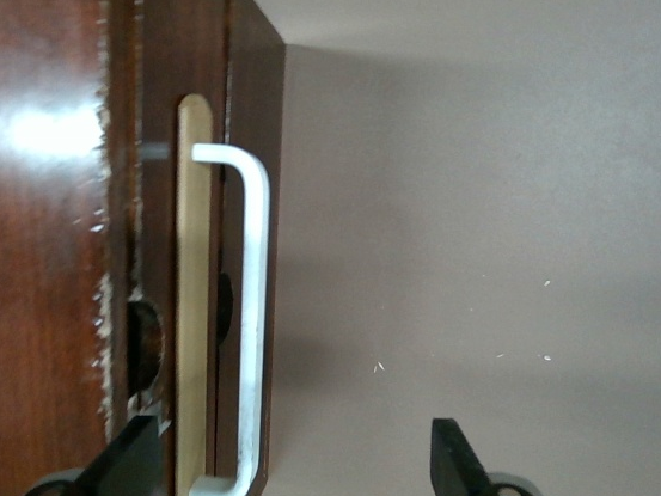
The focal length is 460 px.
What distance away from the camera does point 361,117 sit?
0.338m

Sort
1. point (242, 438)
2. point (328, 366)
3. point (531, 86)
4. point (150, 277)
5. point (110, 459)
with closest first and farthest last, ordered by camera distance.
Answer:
point (110, 459) < point (150, 277) < point (242, 438) < point (531, 86) < point (328, 366)

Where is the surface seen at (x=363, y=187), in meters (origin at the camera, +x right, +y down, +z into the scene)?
(0.024, -0.044, 0.342)

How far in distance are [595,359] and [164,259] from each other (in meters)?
0.301

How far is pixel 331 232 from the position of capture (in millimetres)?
349

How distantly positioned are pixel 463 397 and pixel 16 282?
29.8 centimetres

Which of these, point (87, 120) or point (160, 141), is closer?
point (87, 120)

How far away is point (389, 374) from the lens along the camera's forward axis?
0.351 meters

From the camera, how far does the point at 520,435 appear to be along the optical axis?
1.112ft

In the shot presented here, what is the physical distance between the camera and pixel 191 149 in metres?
0.192

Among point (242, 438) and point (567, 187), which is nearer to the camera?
point (242, 438)

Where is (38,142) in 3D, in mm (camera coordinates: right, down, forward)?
(-92, -33, 146)

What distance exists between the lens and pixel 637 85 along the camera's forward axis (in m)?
0.307

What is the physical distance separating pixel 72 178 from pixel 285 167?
0.214 metres

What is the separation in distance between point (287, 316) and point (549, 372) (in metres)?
0.197

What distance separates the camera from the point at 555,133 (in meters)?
0.318

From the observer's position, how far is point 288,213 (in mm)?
353

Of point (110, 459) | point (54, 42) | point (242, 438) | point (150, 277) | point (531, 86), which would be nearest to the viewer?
point (110, 459)

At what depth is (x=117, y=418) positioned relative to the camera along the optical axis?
0.157 meters

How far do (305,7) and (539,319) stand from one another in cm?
28.0

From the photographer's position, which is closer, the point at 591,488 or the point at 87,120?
the point at 87,120

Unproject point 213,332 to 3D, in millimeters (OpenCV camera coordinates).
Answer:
(-58, 42, 229)

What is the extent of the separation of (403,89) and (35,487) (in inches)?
12.13
